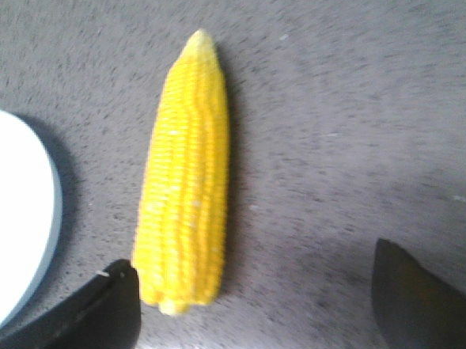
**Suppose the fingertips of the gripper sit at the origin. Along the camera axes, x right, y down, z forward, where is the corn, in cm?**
-4.1, -0.1, 9.2

